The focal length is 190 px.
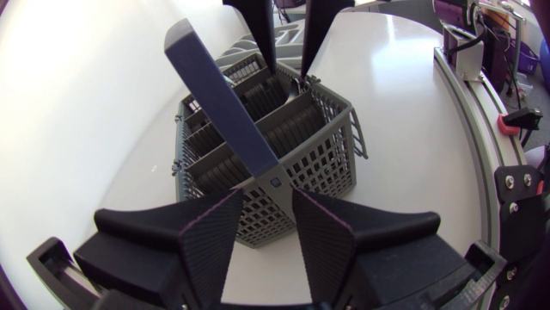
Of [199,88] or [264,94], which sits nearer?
[199,88]

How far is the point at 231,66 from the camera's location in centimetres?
28.7

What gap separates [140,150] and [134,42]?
0.44 m

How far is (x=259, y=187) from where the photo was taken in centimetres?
12.6

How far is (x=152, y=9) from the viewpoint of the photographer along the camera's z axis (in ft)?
2.00

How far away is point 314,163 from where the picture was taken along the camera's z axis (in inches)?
5.52

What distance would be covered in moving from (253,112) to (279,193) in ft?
0.51

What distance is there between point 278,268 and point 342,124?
16.2 cm

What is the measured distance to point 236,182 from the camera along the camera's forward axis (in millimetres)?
185

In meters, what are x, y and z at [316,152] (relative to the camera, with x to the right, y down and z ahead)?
(0.035, 0.009, 0.134)

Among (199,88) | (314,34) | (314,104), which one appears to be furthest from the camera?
(314,104)

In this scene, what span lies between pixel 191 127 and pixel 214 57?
0.85 m

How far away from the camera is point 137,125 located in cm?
62.9

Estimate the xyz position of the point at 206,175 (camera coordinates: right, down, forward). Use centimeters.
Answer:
(-5.7, 3.3, 17.7)

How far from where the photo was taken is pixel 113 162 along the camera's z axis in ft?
1.77

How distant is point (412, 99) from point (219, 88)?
0.30m

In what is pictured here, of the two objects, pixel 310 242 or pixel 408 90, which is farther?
pixel 408 90

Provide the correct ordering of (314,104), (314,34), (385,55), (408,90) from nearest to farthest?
(314,34)
(314,104)
(408,90)
(385,55)

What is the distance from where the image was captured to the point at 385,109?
0.837ft

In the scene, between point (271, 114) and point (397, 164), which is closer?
point (271, 114)

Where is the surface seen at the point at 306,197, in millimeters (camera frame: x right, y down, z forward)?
(18, 27, 87)

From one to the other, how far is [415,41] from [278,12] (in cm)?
114.3

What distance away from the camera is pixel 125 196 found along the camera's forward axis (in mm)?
409
